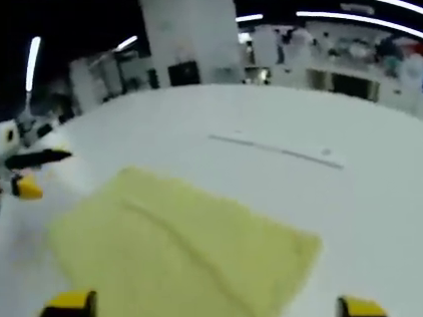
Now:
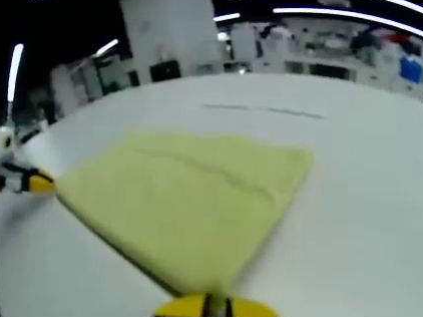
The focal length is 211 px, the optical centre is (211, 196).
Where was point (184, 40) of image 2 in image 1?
[204, 41]
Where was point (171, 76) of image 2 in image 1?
[189, 81]
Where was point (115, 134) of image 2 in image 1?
[113, 163]
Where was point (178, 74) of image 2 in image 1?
[197, 78]
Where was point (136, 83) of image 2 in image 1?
[155, 84]
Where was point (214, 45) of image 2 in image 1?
[234, 49]
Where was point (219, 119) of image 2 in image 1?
[222, 161]
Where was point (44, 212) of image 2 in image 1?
[36, 257]
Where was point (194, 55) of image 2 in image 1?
[214, 58]
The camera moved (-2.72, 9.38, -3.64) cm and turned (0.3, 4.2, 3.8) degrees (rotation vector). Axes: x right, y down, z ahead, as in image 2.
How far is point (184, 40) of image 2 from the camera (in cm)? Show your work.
In image 1: (204, 41)
Lens distortion: too large to triangulate
Depth ≈ 227.8 cm
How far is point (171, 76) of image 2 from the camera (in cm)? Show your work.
In image 1: (189, 81)
Lens distortion: too large to triangulate
Depth ≈ 241.6 cm
